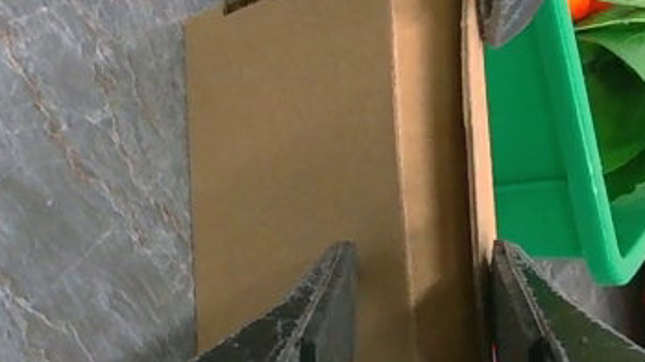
If a hook dragged the green plastic crate at (555, 209) horizontally until it reached the nearer side edge of the picture, would it move right or left?
Right
If the camera were level and pointing due north, would the green plastic crate at (555, 209) be toward the east or west?
East
